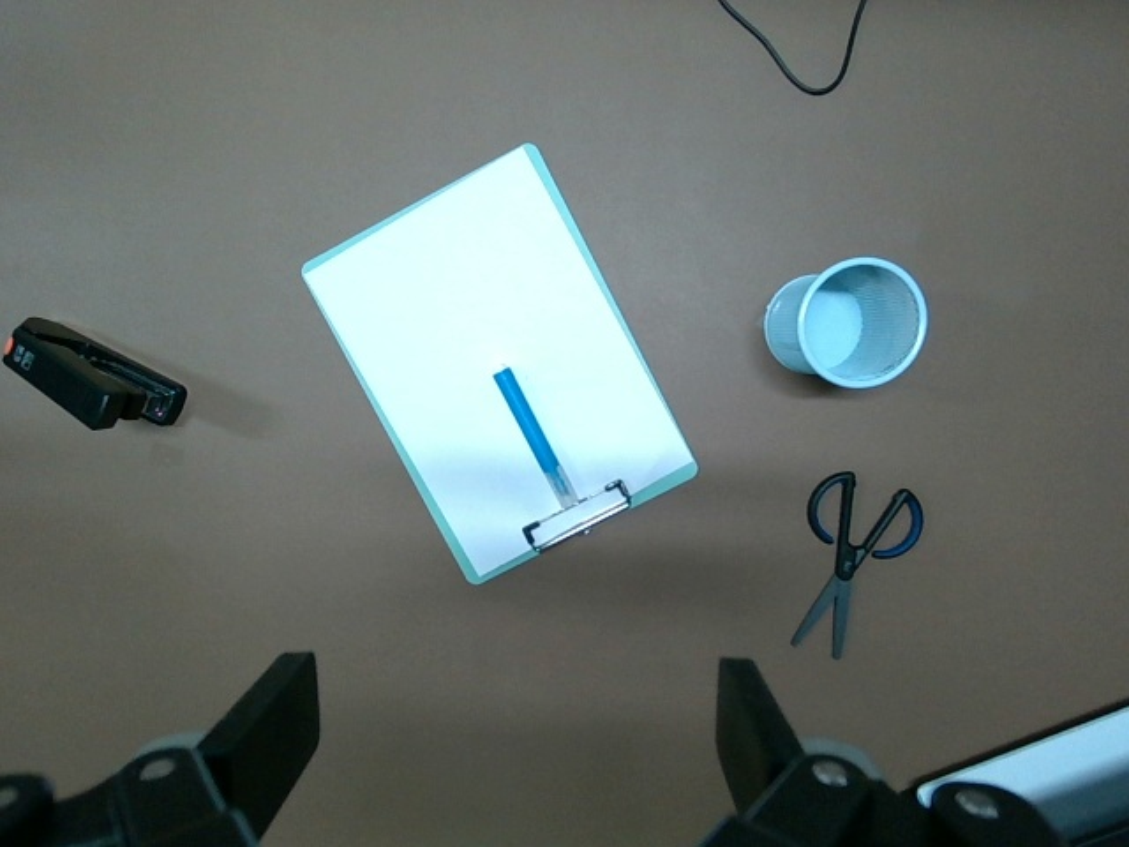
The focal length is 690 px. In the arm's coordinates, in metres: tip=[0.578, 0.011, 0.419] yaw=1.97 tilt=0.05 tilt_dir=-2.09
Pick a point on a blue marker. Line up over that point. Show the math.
Blue marker: at (558, 480)
Going straight down, the gripper lands at: (566, 460)
Offset right in the picture ≈ -0.008 m
Offset up in the picture ≈ -0.016 m
Picture right, in the arm's axes = (cos(yaw), sin(yaw)) = (cos(1.97), sin(1.97)) = (-0.389, 0.921)
Picture up, in the arm's axes = (-sin(yaw), cos(yaw)) = (-0.921, -0.389)
Move = offset right × picture right + offset up × picture up = -0.008 × (-0.389, 0.921) + (-0.016) × (-0.921, -0.389) = (0.018, -0.001) m
Goal = tip + move = (0.578, 0.011) + (0.018, -0.001) = (0.596, 0.010) m
Distance to move = √(0.018² + (-0.001)²) = 0.018 m
Lined up already (within 0.02 m)? 0.018 < 0.02, so yes
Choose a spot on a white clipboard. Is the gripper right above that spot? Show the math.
White clipboard: at (477, 283)
Going straight down, the gripper lands at: (566, 460)
Offset right in the picture ≈ -0.073 m
Offset up in the picture ≈ 0.149 m
Picture right, in the arm's axes = (cos(yaw), sin(yaw)) = (cos(1.97), sin(1.97)) = (-0.389, 0.921)
Picture up, in the arm's axes = (-sin(yaw), cos(yaw)) = (-0.921, -0.389)
Move = offset right × picture right + offset up × picture up = -0.073 × (-0.389, 0.921) + 0.149 × (-0.921, -0.389) = (-0.109, -0.125) m
Goal = tip + move = (0.578, 0.011) + (-0.109, -0.125) = (0.469, -0.114) m
Distance to move = √((-0.109)² + (-0.125)²) = 0.166 m
Lined up (within 0.02 m)? 0.166 ≥ 0.02, so no
